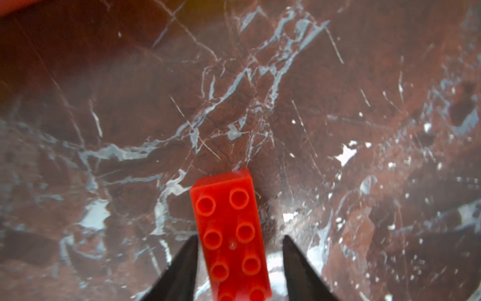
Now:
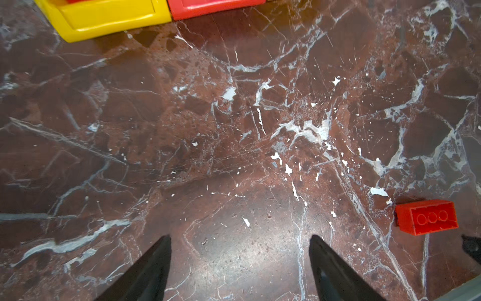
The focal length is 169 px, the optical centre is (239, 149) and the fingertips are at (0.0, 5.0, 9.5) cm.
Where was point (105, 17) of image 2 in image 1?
out of view
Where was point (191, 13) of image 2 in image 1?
out of view
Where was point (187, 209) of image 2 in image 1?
out of view
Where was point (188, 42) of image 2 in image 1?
out of view
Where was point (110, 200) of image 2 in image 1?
out of view
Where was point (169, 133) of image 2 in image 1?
out of view
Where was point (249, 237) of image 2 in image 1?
out of view
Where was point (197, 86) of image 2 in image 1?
[22, 208]
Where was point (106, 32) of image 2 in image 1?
out of view
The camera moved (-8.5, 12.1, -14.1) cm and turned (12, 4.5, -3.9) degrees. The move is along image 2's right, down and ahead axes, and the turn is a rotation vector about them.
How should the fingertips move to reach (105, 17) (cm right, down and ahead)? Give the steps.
In image 1: out of view, so can't triangulate
Estimated depth ≈ 18.4 cm
Right of the camera ≈ -14.6 cm
Down from the camera ≈ -13.5 cm
Offset = (right, down, depth) − fingertips = (-14.6, -13.5, 18.4) − (0.0, 5.0, 9.5) = (-14.6, -18.5, 8.9) cm
If I closed now, would that point be between the fingertips? no
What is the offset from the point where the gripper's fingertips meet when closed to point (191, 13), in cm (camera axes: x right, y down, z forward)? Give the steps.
In image 1: out of view, so can't triangulate
Estimated depth ≈ 20.1 cm
Right of the camera ≈ -5.7 cm
Down from the camera ≈ -15.2 cm
Offset = (right, down, depth) − fingertips = (-5.7, -15.2, 20.1) − (0.0, 5.0, 9.5) = (-5.7, -20.2, 10.6) cm
If I closed now, would that point be between the fingertips? no
